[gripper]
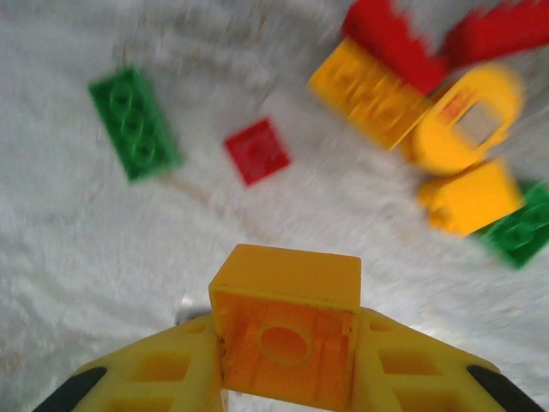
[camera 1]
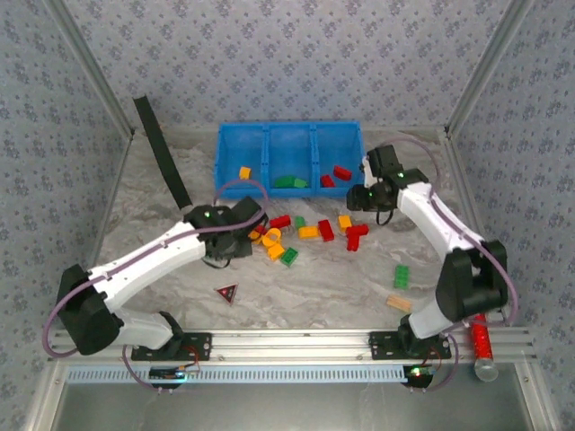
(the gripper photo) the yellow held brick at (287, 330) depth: 8 cm.
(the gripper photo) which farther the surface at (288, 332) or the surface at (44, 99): The surface at (44, 99).
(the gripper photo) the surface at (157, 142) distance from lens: 20 cm.
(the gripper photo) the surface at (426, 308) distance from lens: 23 cm.
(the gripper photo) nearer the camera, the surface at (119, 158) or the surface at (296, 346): The surface at (296, 346).
